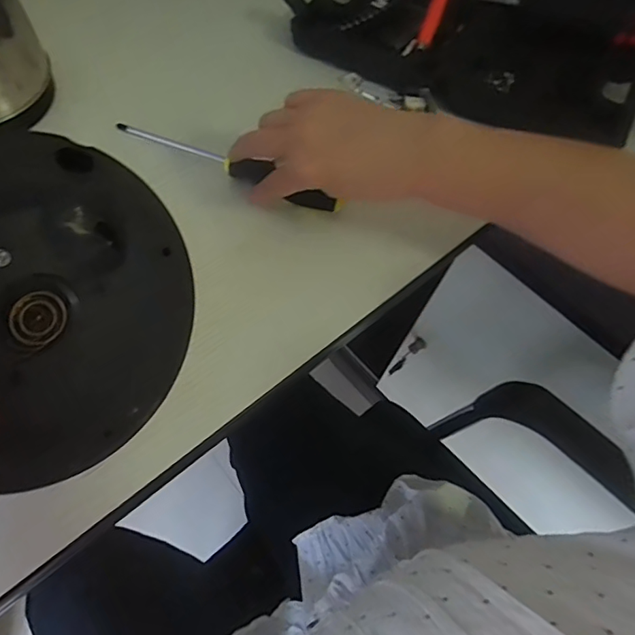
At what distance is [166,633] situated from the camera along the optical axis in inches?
20.67

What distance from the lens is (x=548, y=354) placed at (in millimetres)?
686

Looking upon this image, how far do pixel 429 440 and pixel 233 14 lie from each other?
0.593m

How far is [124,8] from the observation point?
597mm

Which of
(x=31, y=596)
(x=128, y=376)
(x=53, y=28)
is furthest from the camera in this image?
(x=53, y=28)

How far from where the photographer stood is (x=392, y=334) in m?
1.038

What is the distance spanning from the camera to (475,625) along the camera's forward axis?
0.789 feet

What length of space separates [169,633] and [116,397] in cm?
41.5

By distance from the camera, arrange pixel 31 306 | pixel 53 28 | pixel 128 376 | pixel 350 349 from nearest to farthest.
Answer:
pixel 31 306 < pixel 128 376 < pixel 53 28 < pixel 350 349

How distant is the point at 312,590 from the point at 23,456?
1.168 ft

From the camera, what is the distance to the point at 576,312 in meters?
0.573

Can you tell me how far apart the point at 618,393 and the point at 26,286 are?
0.309m

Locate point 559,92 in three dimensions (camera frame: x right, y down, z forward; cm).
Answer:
(22.7, -21.5, 49.6)

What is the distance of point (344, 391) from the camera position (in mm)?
1143

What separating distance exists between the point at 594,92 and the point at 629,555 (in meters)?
0.413

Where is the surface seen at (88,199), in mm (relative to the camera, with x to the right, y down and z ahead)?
(-100, -51, 205)

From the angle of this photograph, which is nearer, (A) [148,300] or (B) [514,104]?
(A) [148,300]

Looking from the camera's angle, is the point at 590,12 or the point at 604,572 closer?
the point at 604,572

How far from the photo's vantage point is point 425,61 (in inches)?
20.25

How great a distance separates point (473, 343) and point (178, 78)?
1.812 ft

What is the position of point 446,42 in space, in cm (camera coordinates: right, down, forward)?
(13.3, -29.1, 53.3)

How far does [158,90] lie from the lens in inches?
24.97

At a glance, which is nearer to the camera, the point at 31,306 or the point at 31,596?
the point at 31,306
